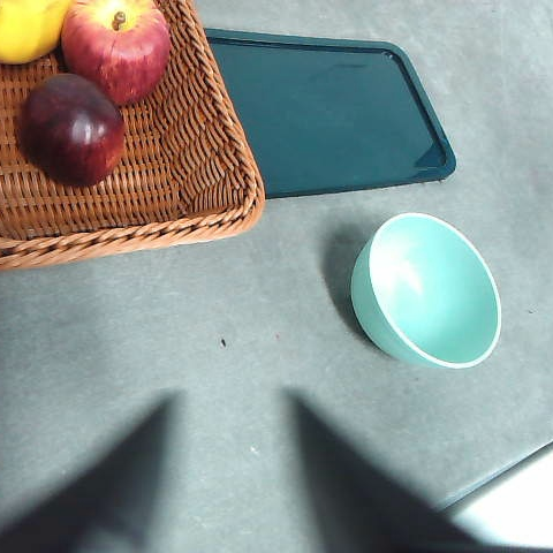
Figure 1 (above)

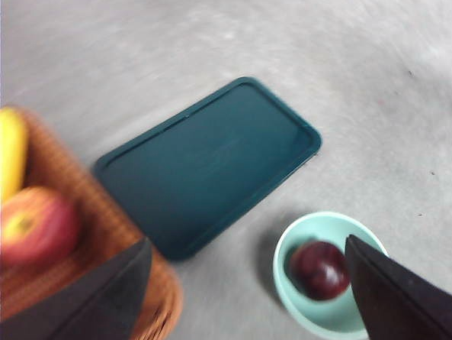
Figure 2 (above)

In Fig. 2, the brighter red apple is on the left.
